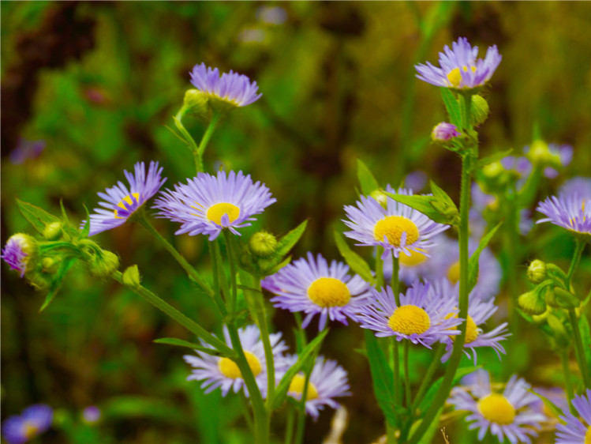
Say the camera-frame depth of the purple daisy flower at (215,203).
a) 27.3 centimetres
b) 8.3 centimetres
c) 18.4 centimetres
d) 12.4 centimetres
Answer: c
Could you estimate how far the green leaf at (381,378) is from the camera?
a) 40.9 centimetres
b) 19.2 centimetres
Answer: b
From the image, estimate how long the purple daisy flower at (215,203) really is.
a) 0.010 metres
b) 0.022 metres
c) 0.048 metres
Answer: b
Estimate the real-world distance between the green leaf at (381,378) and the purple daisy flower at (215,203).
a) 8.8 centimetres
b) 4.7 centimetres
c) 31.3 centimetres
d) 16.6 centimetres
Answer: b
